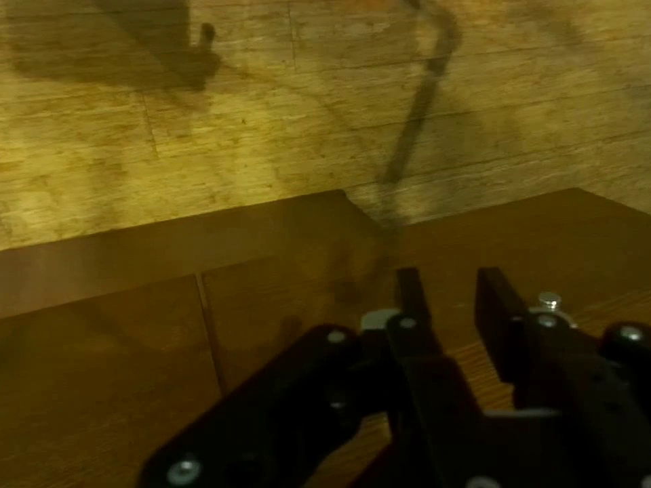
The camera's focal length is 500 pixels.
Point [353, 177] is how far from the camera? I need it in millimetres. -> The distance between the lens and point [353, 177] is 1264 mm.
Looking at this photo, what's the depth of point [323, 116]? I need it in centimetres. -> Point [323, 116] lies at roughly 117.7 cm from the camera.
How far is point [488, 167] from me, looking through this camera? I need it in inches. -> From the viewpoint of this photo, point [488, 167] is 54.8 in away.
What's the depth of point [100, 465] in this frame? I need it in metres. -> Point [100, 465] lies at roughly 0.221 m from the camera.
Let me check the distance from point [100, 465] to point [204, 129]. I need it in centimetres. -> From point [100, 465] to point [204, 129] it is 95.8 cm.
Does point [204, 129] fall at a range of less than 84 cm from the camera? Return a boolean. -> False
